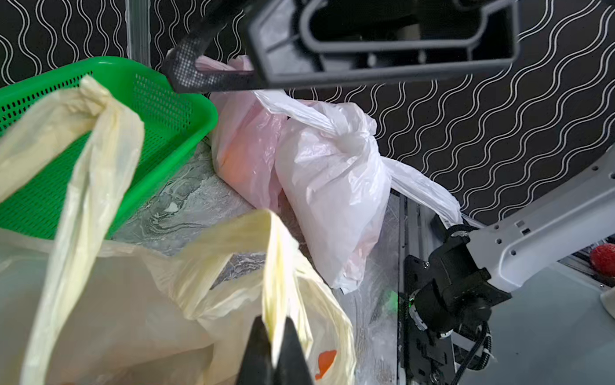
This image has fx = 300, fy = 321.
the surface at (34,6) z-depth (cm): 44
depth at the surface at (499,111) (cm): 60
the surface at (247,135) distance to camera (cm): 49
